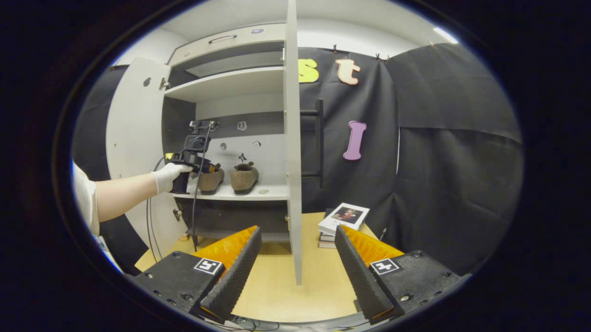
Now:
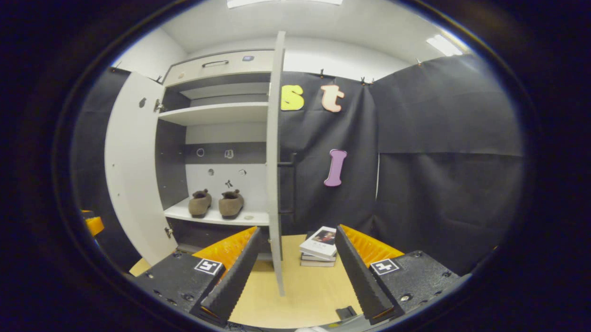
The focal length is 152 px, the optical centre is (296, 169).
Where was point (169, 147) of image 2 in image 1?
[178, 124]
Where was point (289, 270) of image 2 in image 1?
[306, 253]
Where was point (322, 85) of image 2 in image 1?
[337, 59]
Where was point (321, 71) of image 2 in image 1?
[334, 46]
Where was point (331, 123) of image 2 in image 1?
[348, 96]
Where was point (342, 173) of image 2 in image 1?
[362, 146]
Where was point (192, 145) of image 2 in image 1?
[203, 120]
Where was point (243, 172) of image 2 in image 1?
[257, 143]
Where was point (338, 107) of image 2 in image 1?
[355, 80]
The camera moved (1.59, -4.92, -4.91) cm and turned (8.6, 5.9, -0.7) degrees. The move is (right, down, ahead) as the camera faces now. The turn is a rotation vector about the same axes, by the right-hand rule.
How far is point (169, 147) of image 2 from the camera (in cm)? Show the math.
Match in image 1: (178, 124)
Lens distortion: too large to triangulate
Depth by eye: about 50.1 cm
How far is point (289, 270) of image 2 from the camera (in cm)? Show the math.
Match in image 1: (306, 253)
Lens distortion: too large to triangulate
Depth by eye: about 60.2 cm
